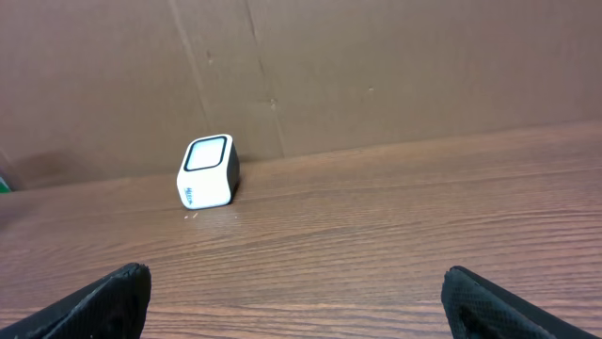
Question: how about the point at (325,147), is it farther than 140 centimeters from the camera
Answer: no

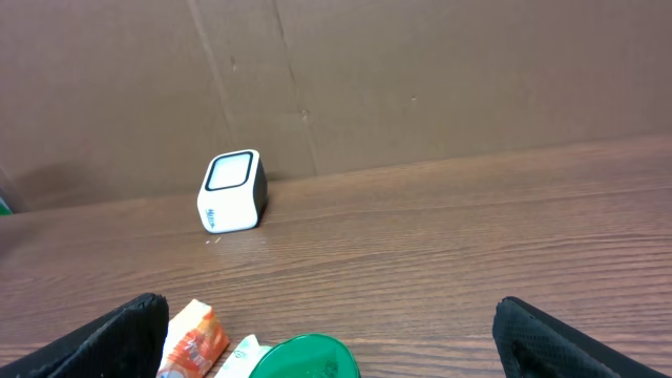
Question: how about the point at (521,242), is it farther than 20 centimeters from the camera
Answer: yes

